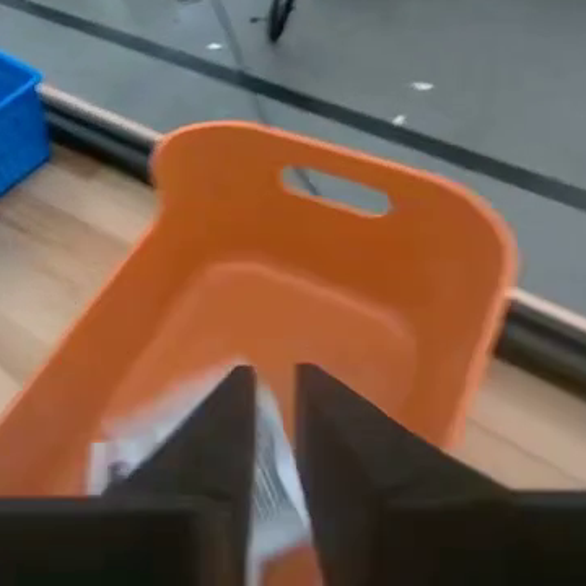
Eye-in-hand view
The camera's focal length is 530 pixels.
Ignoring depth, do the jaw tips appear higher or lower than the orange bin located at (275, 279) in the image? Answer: lower
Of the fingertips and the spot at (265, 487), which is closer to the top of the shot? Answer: the fingertips
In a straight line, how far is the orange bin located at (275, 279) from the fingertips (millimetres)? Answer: 157 mm
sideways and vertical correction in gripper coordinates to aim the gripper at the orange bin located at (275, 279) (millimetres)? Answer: 14 mm to the right and 29 mm down
